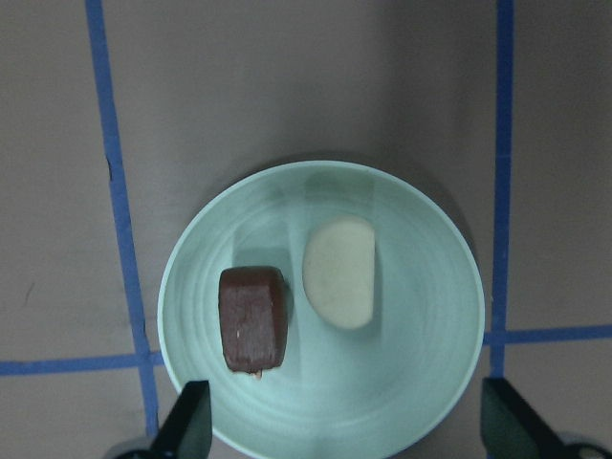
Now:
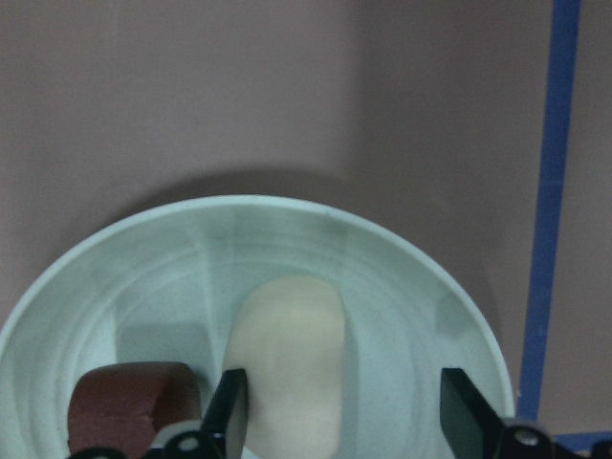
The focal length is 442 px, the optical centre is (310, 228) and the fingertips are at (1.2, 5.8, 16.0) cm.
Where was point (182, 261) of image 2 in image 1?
[276, 207]
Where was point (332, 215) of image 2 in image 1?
[369, 172]
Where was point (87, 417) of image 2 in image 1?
[230, 288]
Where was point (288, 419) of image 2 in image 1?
[341, 291]
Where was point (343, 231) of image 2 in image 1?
[375, 185]
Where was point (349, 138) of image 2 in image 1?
[379, 129]
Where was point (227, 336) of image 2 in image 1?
[302, 254]
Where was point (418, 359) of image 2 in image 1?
[423, 272]
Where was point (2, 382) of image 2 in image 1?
[170, 280]
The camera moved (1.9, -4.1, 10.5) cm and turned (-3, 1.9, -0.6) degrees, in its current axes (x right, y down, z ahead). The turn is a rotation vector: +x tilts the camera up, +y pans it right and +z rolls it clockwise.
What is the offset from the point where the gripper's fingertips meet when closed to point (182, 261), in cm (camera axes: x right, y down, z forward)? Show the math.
Match in image 1: (276, 207)
Lens distortion: small
Without the rotation = (276, 207) rotated by (3, -1.9, 0.6) degrees = (261, 183)
Shift in x = 261 - 182 = 79 px
Pixels from centre = 261 - 310 = -49 px
Depth = (focal length × move right - pixels from centre × move ahead) / shift = (442 × 1.9 - (-49) × 10.5) / 79 = (839.8 - (-514.5)) / 79 = 1354.3 / 79 = 17.1 cm
Right of the camera = (x - centre x) × depth / focal length = (182 - 310) × 17.1 / 442 = -5.0 cm
Down from the camera = (y - centre y) × depth / focal length = (261 - 228) × 17.1 / 442 = 1.3 cm
From the fingertips = (right, down, depth) - fingertips = (-5.0, 1.3, 17.1) - (1.2, 5.8, 16.0) = (-6.2, -4.5, 1.1) cm
Would the fingertips close on that exact spot? no
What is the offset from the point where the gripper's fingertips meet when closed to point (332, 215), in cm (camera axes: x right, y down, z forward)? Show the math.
Match in image 1: (369, 172)
Lens distortion: small
Without the rotation = (369, 172) rotated by (3, -1.9, 0.6) degrees = (355, 149)
Shift in y = 149 - 215 = -66 px
Pixels from centre = 149 - 228 = -79 px
Depth = (focal length × move down - pixels from centre × move ahead) / shift = (442 × (-4.1) - (-79) × 10.5) / (-66) = (-1812.2 - (-829.5)) / (-66) = -982.7 / (-66) = 14.9 cm
Right of the camera = (x - centre x) × depth / focal length = (332 - 310) × 14.9 / 442 = 0.7 cm
Down from the camera = (y - centre y) × depth / focal length = (215 - 228) × 14.9 / 442 = -0.4 cm
From the fingertips = (right, down, depth) - fingertips = (0.7, -0.4, 14.9) - (1.2, 5.8, 16.0) = (-0.5, -6.2, -1.1) cm
Would the fingertips close on that exact spot? no
